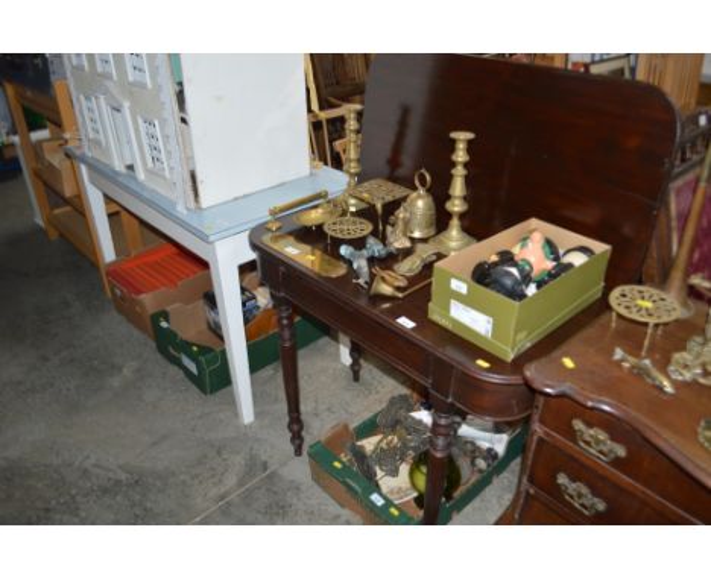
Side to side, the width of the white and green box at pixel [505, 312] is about twenty-one centimetres.
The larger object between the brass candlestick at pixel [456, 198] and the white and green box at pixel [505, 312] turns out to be the white and green box.
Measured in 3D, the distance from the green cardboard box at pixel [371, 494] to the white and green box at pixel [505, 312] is sixty-nine centimetres.
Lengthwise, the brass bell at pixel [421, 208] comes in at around fifteen centimetres.
